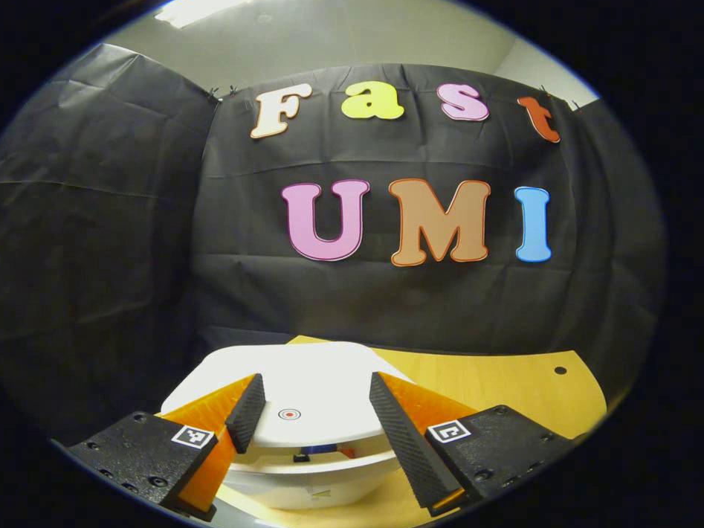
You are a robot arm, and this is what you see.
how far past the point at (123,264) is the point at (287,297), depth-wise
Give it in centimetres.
38.9 centimeters
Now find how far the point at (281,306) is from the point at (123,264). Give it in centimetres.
58.1 centimeters
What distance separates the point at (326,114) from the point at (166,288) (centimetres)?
93.4 centimeters
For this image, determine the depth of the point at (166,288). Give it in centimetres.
62.6 centimeters
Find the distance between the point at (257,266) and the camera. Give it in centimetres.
81.7 centimeters
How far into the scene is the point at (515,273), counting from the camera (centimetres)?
63.5 centimeters
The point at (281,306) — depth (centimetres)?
83.4 centimeters
